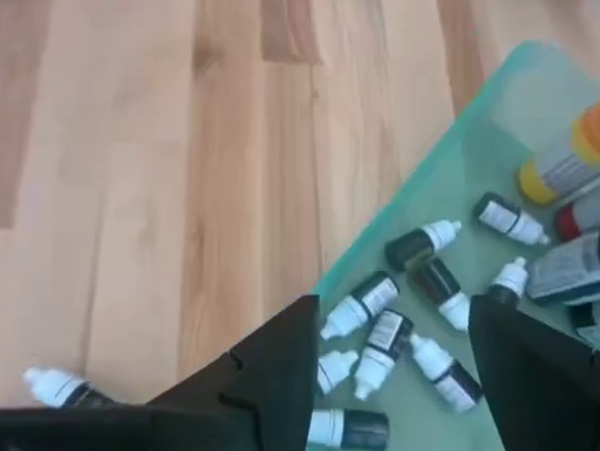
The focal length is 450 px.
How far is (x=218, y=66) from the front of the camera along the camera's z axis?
29.9 cm

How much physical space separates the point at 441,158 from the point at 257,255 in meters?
0.135

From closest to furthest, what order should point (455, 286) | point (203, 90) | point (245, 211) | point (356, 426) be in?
point (356, 426)
point (455, 286)
point (245, 211)
point (203, 90)

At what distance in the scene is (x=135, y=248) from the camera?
0.843 ft

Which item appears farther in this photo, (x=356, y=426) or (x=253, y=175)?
(x=253, y=175)

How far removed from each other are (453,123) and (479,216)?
74 mm

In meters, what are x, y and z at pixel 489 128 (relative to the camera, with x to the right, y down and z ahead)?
(0.132, -0.067, 0.298)

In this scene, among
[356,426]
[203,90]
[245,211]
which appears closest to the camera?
[356,426]

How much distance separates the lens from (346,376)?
0.759ft

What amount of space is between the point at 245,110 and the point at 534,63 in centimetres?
17.9

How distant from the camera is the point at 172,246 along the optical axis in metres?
0.258

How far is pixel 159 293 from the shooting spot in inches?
9.84

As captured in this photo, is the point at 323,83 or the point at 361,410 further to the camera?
the point at 323,83

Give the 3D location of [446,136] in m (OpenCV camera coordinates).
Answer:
(0.100, -0.060, 0.293)

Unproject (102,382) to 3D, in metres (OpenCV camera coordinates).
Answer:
(-0.098, 0.079, 0.234)

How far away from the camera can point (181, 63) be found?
0.977 feet

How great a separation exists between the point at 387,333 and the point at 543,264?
0.335 feet

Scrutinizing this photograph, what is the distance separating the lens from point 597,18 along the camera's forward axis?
1.125ft

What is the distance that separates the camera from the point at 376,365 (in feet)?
0.745

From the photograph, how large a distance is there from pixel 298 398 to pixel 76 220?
21.8 centimetres

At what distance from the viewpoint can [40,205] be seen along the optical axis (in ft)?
0.857

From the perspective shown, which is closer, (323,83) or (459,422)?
(459,422)

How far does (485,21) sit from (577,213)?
171 mm
